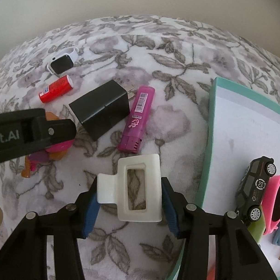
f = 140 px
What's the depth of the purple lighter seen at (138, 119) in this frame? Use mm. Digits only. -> 140
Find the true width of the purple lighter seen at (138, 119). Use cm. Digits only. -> 1.9
